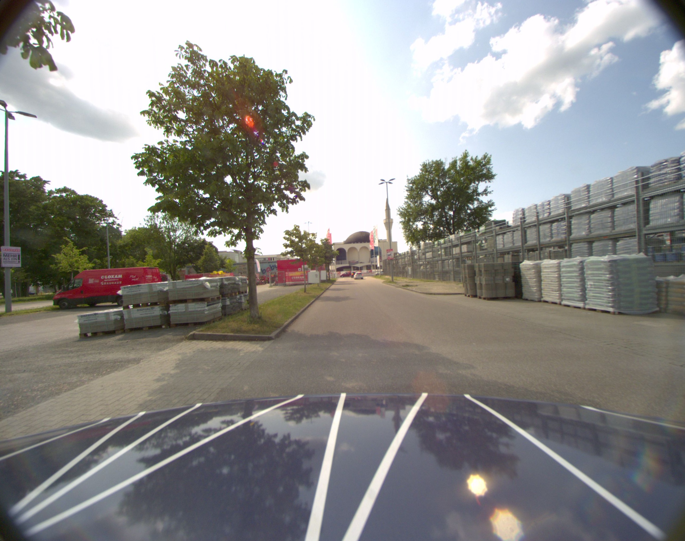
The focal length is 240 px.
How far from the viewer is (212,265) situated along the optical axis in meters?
35.6

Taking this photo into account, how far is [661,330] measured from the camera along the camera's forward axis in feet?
18.1

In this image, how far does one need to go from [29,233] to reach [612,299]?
7317 cm

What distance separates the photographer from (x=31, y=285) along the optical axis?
141 feet

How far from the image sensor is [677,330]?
18.0ft

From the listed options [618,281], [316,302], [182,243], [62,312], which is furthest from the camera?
[182,243]

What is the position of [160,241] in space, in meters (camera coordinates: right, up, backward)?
(-45.40, 7.71, -59.40)

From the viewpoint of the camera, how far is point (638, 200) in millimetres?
8089

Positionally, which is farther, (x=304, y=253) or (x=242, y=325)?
(x=304, y=253)

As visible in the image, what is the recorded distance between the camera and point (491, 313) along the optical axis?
8.43 metres

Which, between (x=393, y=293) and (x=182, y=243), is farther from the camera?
(x=182, y=243)

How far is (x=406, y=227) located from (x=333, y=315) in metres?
40.7

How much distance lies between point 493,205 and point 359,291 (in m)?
36.8

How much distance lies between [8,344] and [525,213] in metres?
23.0

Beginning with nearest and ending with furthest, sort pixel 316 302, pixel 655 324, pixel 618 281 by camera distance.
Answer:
pixel 655 324 → pixel 618 281 → pixel 316 302

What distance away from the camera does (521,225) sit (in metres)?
13.4

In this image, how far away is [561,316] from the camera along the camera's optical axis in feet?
24.4

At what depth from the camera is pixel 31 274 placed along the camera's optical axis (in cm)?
4553

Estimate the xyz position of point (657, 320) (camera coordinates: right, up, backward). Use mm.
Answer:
(8373, -1253, -6416)

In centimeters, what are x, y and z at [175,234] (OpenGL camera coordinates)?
(-4161, 958, -5943)

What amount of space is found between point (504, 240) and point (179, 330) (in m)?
18.4

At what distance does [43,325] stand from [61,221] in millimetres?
50551

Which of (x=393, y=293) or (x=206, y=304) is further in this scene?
(x=393, y=293)
